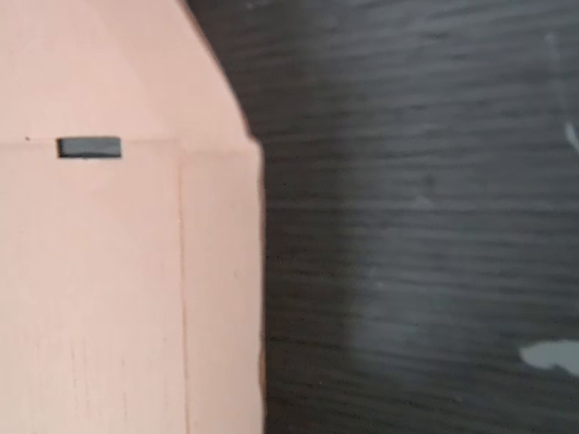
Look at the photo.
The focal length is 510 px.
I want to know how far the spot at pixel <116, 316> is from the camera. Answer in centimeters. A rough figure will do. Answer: About 11 cm.
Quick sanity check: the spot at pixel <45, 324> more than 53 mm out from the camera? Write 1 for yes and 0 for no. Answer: 1
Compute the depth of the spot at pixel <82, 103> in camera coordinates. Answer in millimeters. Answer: The depth is 102 mm.
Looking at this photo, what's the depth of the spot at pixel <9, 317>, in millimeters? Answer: 119 mm, roughly.
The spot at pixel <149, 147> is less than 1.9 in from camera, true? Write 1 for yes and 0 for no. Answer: 0
